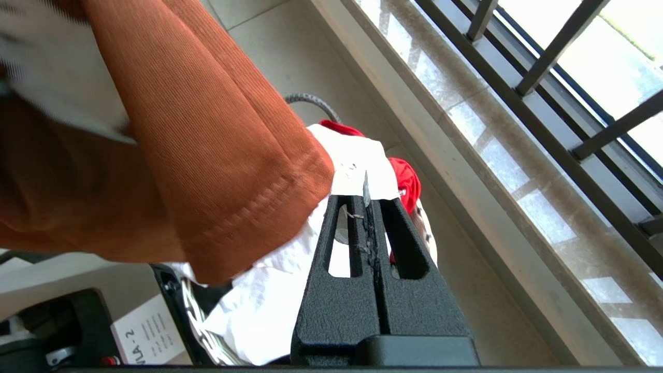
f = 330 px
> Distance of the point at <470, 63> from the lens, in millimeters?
590mm
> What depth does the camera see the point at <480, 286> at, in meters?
0.751m
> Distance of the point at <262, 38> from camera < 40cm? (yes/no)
no
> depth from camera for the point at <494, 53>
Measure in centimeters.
54.5cm
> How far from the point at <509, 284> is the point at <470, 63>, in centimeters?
46.3cm
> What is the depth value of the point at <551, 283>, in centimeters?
55.2cm
